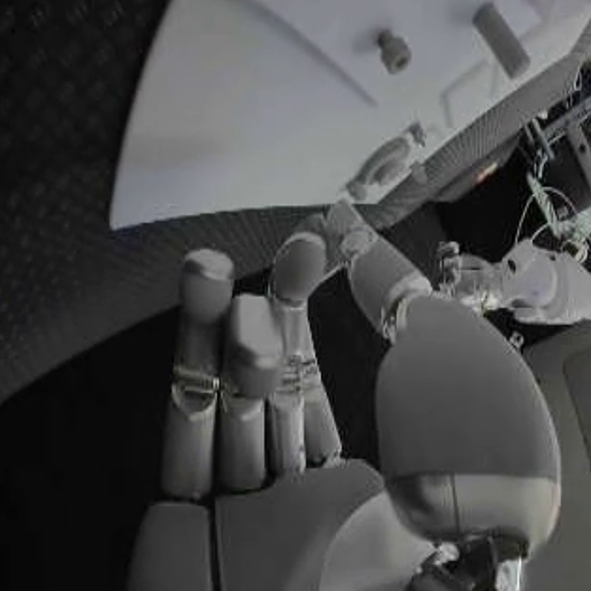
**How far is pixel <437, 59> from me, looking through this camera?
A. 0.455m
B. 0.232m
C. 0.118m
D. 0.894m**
C

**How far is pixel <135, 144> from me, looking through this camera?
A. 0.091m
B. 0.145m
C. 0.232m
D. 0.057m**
A

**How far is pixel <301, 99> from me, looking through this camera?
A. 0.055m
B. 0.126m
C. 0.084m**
B

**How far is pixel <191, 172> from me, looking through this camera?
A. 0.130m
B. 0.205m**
A

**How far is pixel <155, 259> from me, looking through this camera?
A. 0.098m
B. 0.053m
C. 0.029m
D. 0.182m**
D

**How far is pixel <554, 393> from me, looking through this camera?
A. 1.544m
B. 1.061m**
A

